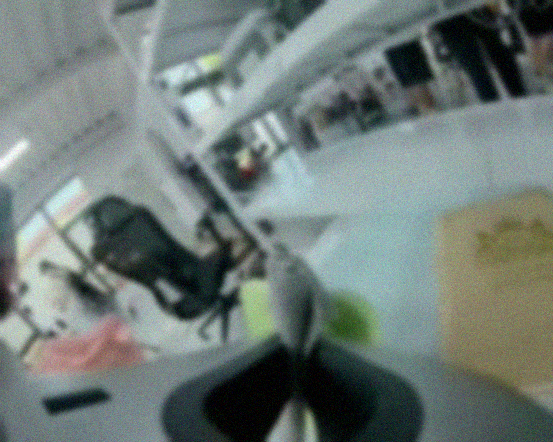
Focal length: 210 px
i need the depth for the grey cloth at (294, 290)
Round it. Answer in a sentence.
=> It's about 0.09 m away.
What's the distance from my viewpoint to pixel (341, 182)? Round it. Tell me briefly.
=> Close to 0.64 m.
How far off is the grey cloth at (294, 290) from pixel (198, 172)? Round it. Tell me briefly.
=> Close to 1.65 m.
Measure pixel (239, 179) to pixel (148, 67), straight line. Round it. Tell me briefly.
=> Roughly 3.44 m in a straight line.
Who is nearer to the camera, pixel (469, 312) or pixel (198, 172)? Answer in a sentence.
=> Pixel (469, 312) is closer to the camera.
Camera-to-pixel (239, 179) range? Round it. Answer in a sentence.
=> Pixel (239, 179) sits about 4.11 m away.
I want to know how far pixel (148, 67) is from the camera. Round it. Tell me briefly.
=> Around 0.69 m.
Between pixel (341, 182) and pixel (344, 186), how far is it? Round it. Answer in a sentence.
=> It comes to 0.04 m.
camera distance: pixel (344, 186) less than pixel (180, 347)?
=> Yes
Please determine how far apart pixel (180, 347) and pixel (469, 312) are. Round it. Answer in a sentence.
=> That's roughly 2.07 m.
